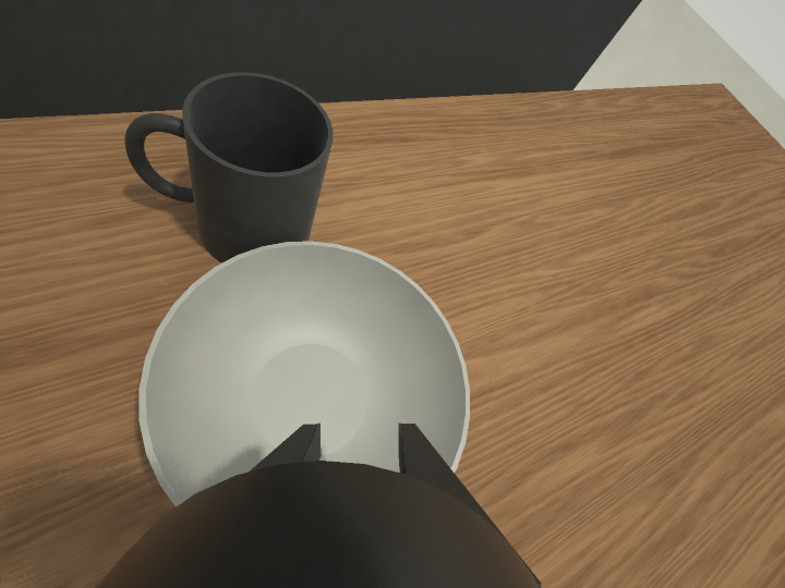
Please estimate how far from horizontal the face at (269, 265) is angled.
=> 64°
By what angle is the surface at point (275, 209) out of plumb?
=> 0°
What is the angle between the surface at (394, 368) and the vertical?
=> 54°
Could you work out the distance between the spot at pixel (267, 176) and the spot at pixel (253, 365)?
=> 12 centimeters
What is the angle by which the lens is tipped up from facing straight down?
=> 33°
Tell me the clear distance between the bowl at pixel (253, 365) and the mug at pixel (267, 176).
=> 1 centimeter
